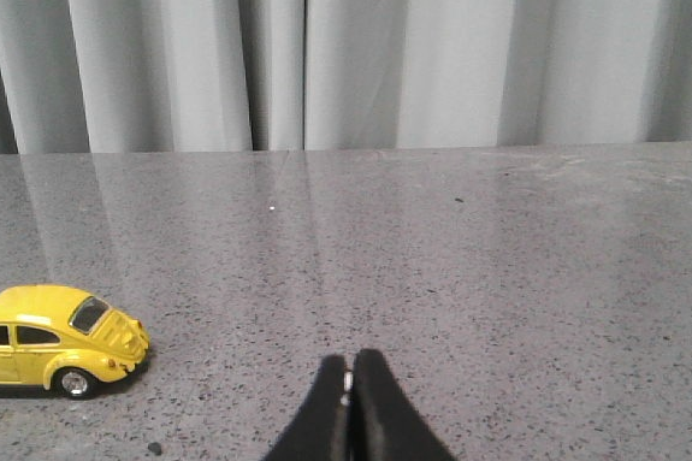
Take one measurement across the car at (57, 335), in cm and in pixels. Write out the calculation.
True span: about 4.8 cm
Edge pixels: (50, 389), (64, 287)
Apparent span = sqrt((64 - 50)^2 + (389 - 287)^2) = 103 px
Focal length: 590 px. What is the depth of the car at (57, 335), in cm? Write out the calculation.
Distance = focal length * true span / apparent span = 590 * 4.8 / 103 = 27.5 cm
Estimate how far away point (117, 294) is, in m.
0.365
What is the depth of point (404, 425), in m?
0.085
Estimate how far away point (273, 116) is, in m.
0.673
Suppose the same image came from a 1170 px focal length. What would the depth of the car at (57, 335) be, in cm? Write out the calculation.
Distance = focal length * true span / apparent span = 1170 * 4.8 / 103 = 54.5 cm
